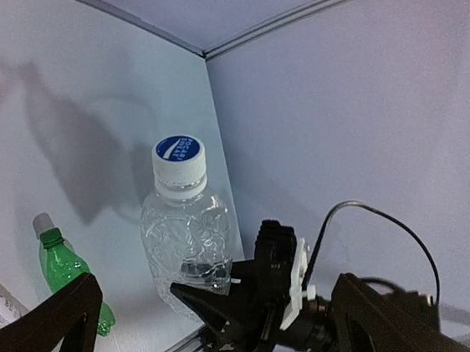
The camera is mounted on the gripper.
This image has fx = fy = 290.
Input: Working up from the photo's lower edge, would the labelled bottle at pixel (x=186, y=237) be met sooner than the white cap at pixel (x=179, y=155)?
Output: yes
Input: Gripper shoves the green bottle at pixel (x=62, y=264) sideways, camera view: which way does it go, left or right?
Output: left
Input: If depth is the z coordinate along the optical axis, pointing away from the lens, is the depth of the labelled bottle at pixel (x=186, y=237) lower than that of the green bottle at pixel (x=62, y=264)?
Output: yes
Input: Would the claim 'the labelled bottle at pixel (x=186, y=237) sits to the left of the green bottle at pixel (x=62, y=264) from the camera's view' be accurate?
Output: no
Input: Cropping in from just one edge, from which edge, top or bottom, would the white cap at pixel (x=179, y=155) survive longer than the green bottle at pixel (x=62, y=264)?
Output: bottom
